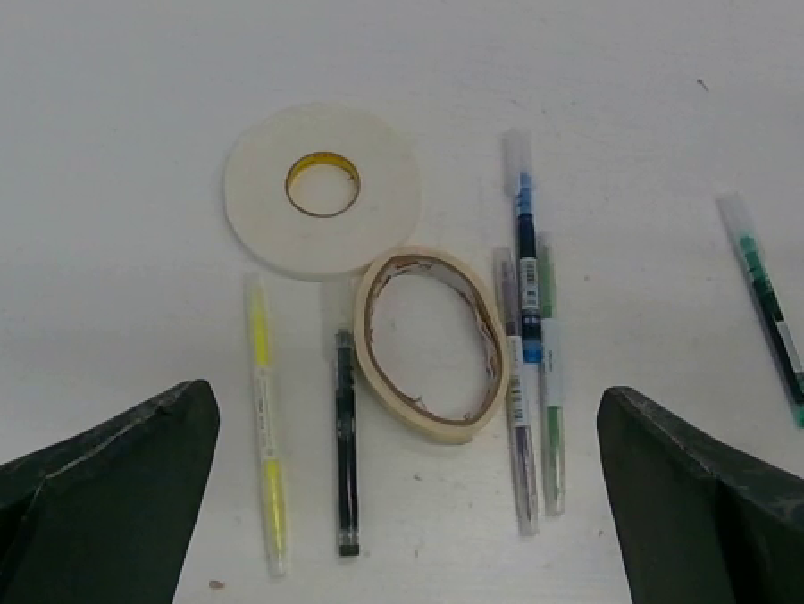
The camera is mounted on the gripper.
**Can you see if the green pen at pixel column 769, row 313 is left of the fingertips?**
nope

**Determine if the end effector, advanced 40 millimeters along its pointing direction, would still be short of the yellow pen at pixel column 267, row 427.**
yep

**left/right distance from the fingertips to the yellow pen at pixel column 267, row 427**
left: 75 millimeters

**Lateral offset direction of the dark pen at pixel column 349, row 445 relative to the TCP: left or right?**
left

